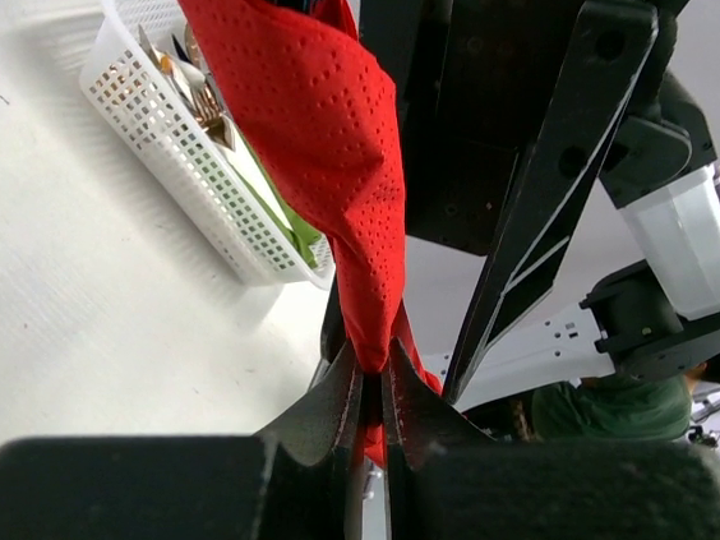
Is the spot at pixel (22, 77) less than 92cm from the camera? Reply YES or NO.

YES

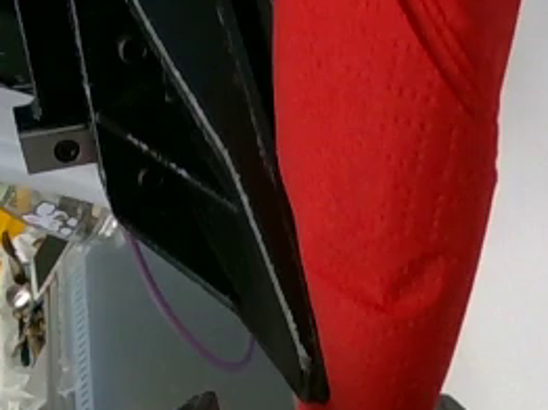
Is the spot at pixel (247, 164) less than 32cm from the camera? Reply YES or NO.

YES

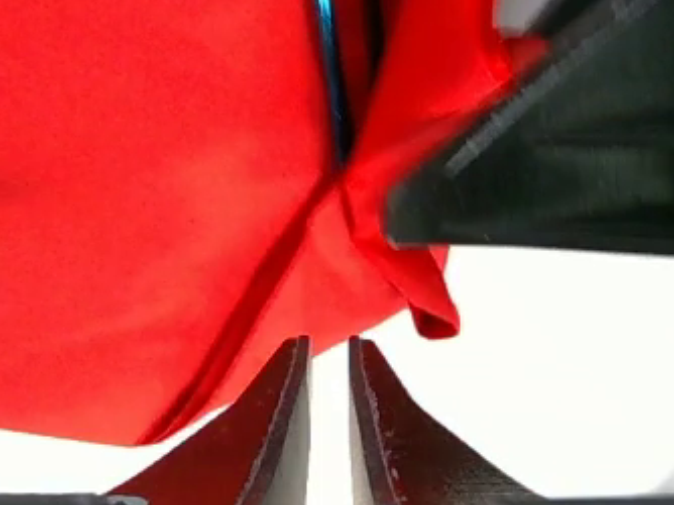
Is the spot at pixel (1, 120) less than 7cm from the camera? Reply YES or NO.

NO

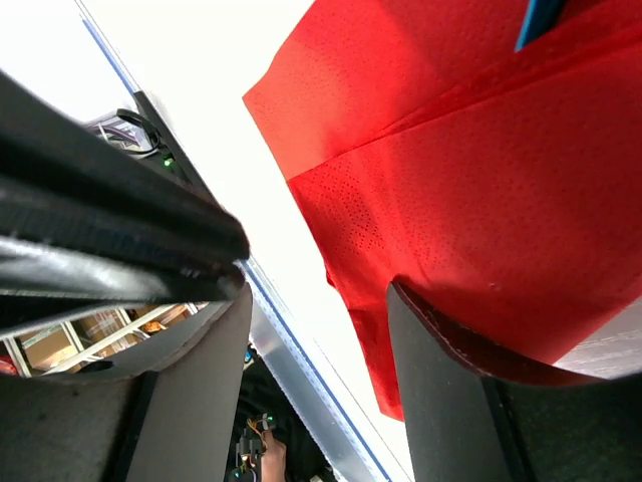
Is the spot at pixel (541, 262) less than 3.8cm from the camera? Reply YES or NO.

NO

